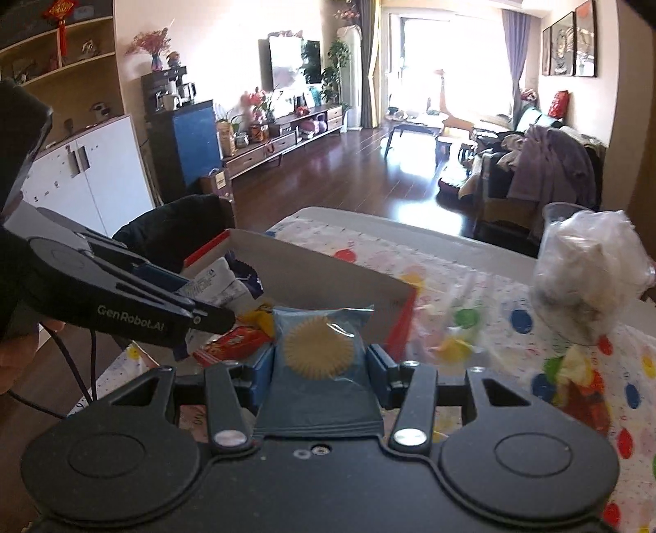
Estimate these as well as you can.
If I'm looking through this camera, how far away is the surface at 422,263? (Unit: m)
Close to 0.52 meters.
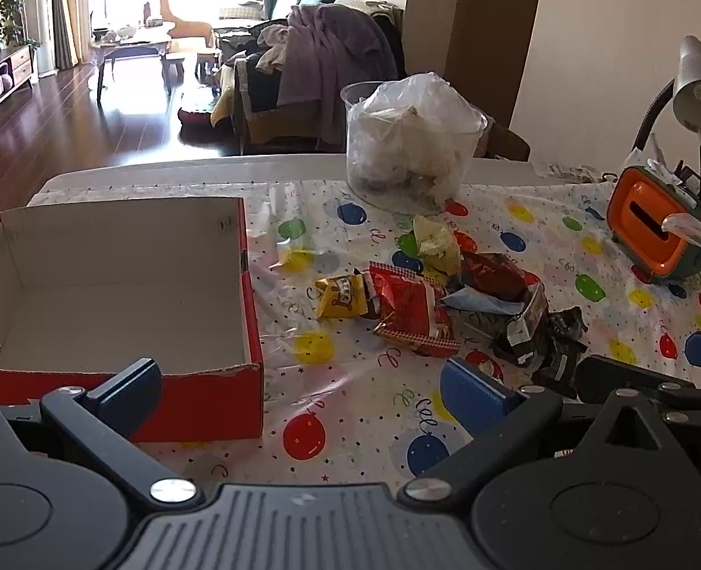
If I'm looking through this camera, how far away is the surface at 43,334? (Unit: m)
Close to 0.38 meters.
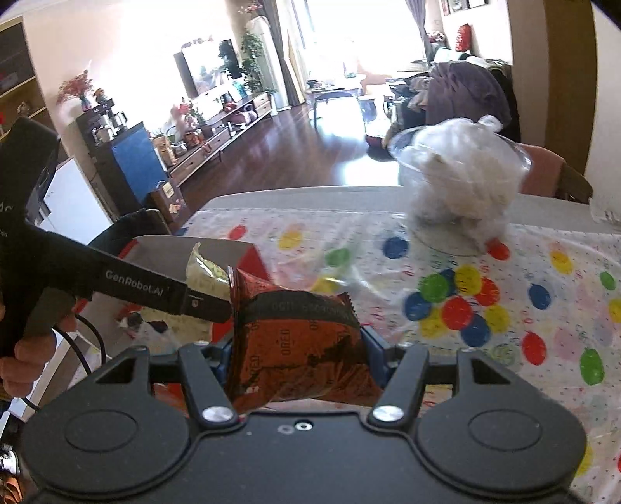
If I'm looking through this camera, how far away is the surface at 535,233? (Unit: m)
Close to 0.40 meters.
